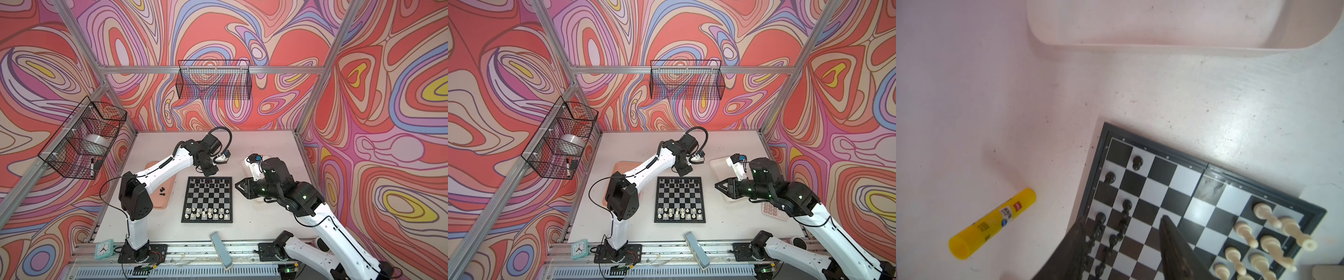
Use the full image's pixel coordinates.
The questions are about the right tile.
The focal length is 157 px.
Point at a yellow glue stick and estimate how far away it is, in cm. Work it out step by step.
Pixel: (993, 224)
Opposite edges: (986, 214), (999, 231)
Size in pixels = √((999 - 986)² + (231 - 214)²) = 21 px
Actual size ≈ 2.4 cm
Distance from the camera = focal length · actual size / size in pixels = 157 · 2.4 / 21 = 17.9 cm
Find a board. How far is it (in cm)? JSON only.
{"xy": [1162, 184], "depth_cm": 18.7}
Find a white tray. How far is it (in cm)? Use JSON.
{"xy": [1162, 24], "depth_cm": 17.4}
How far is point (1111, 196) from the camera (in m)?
0.202
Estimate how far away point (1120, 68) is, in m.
0.193
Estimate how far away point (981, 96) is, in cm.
23.6
